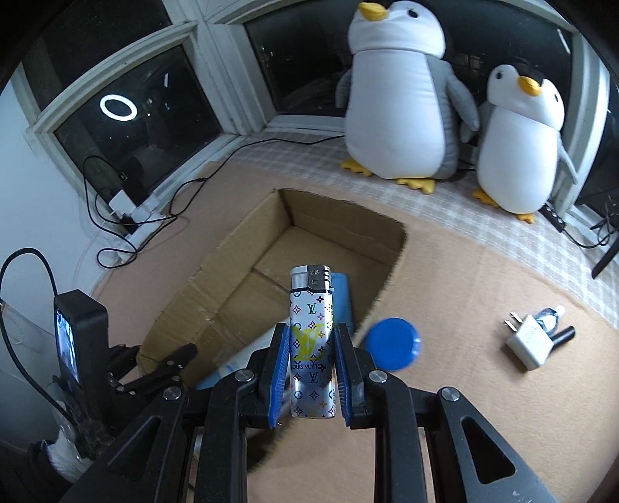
[request] Find the distance between the cardboard box at x=340, y=221 and the camera. Use a full sentence.
[reply] The cardboard box at x=340, y=221 sits 10.0 inches from the camera.
[request] Given the blue round lid at x=392, y=343 and the silver lighter at x=311, y=310, return the one farther from the camera. Use a full sentence.
[reply] Comparing the silver lighter at x=311, y=310 and the blue round lid at x=392, y=343, the more distant object is the blue round lid.
[request] Hey, which is nearer the camera, the surface at x=486, y=339 or the surface at x=109, y=230? Use a full sentence.
[reply] Weighing the surface at x=486, y=339 against the surface at x=109, y=230 for camera distance, the nearer is the surface at x=486, y=339.
[request] What's the range from the camera to the surface at x=134, y=300? Use a full sentence.
[reply] The image puts the surface at x=134, y=300 at a depth of 13.0 inches.
[request] I'd like the distance from the camera to the surface at x=115, y=280. Use a full sentence.
[reply] The image puts the surface at x=115, y=280 at a depth of 14.9 inches.
[request] What is the distance between the camera and the surface at x=353, y=85? Use a full sentence.
[reply] The surface at x=353, y=85 lies at roughly 10.0 inches from the camera.
[request] Find the distance between the surface at x=333, y=454 and the camera. Use a full sentence.
[reply] The camera's distance to the surface at x=333, y=454 comes out to 6.5 inches.
[request] In three-dimensional space, how far apart are the cardboard box at x=340, y=221 and the surface at x=486, y=339? Use a full sentence.
[reply] The real-world distance between the cardboard box at x=340, y=221 and the surface at x=486, y=339 is approximately 7.9 inches.
